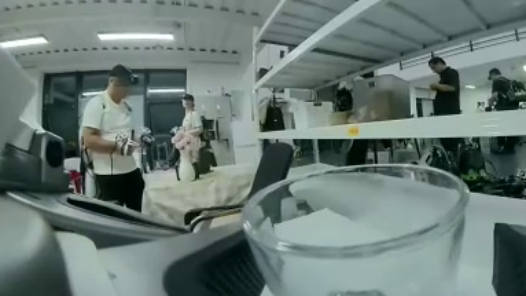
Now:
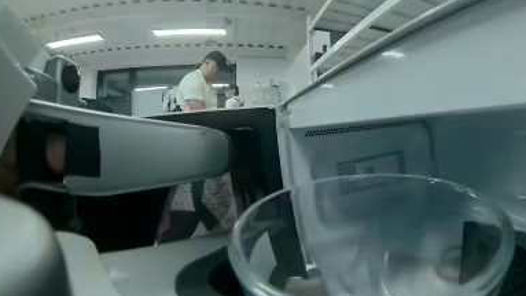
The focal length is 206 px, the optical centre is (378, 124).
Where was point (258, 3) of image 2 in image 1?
[209, 6]
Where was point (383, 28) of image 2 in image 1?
[328, 51]
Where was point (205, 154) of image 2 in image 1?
moved
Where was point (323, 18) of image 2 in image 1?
[268, 31]
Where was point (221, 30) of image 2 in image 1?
[170, 35]
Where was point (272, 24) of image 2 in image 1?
[225, 28]
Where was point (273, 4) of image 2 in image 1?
[225, 8]
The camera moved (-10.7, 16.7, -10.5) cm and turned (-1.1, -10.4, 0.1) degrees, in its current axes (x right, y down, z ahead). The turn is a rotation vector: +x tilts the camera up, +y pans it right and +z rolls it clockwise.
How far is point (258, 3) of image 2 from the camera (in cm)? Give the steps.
Match in image 1: (209, 6)
Lens distortion: too large to triangulate
Depth ≈ 269.2 cm
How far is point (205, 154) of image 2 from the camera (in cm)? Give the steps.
Match in image 1: it moved, so can't triangulate
Depth ≈ 7.8 cm
